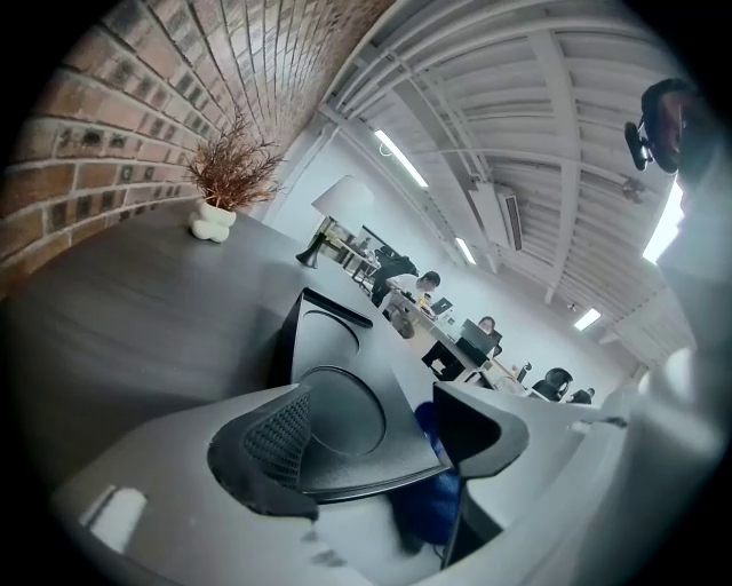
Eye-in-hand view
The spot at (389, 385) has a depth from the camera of 19.6 cm.
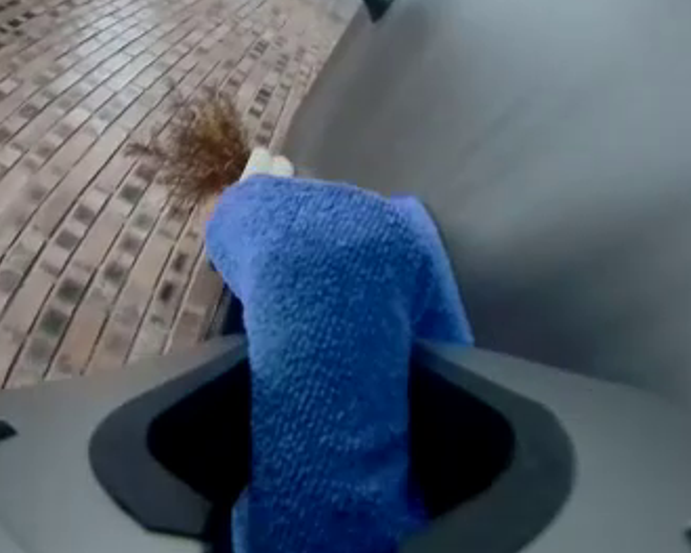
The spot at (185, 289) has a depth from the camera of 65.3 cm.
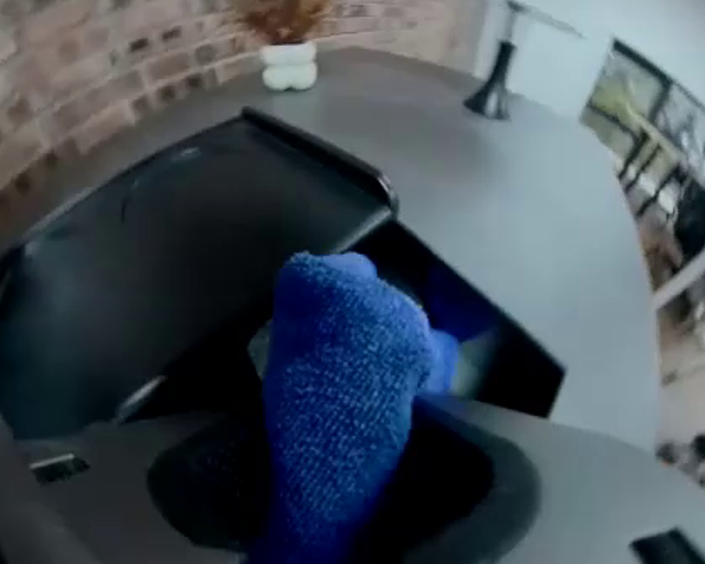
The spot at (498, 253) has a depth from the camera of 21.8 cm.
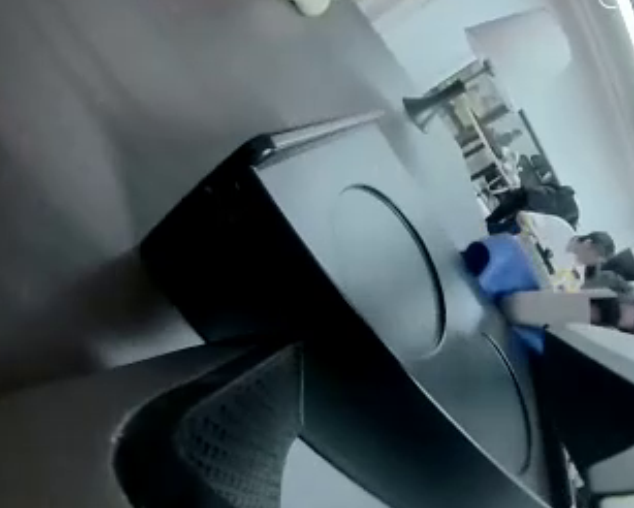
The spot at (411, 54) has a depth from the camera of 285.5 cm.
